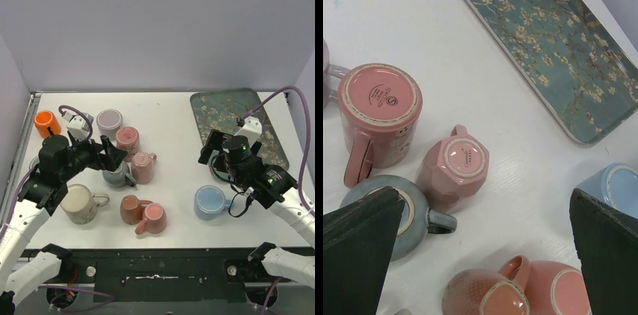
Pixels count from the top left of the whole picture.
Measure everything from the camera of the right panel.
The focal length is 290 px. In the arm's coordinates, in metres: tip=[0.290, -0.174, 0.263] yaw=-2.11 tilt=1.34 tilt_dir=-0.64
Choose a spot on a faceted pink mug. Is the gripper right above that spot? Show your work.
Faceted pink mug: pixel (457, 164)
Going straight down, the gripper lands at: (418, 251)
Offset right in the image ≈ 0.018 m
Offset up in the image ≈ 0.079 m
Image right, in the arm's axes = (cos(yaw), sin(yaw)) = (cos(-2.11), sin(-2.11)) = (-0.513, -0.858)
Image up, in the arm's axes = (-sin(yaw), cos(yaw)) = (0.858, -0.513)
Move = offset right · image right + offset up · image up = 0.018 · (-0.513, -0.858) + 0.079 · (0.858, -0.513) = (0.059, -0.056) m
New position = tip + move = (0.290, -0.174) + (0.059, -0.056) = (0.349, -0.230) m
Length of the move = √(0.059² + (-0.056)²) = 0.081 m
Lined up (within 0.02 m)? 0.081 ≥ 0.02, so no
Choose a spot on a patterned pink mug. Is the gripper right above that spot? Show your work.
Patterned pink mug: pixel (381, 108)
Going straight down, the gripper lands at: (418, 251)
Offset right in the image ≈ -0.067 m
Offset up in the image ≈ 0.126 m
Image right, in the arm's axes = (cos(yaw), sin(yaw)) = (cos(-2.11), sin(-2.11)) = (-0.513, -0.858)
Image up, in the arm's axes = (-sin(yaw), cos(yaw)) = (0.858, -0.513)
Move = offset right · image right + offset up · image up = -0.067 · (-0.513, -0.858) + 0.126 · (0.858, -0.513) = (0.142, -0.007) m
New position = tip + move = (0.290, -0.174) + (0.142, -0.007) = (0.432, -0.181) m
Length of the move = √(0.142² + (-0.007)²) = 0.142 m
Lined up (within 0.02 m)? 0.142 ≥ 0.02, so no
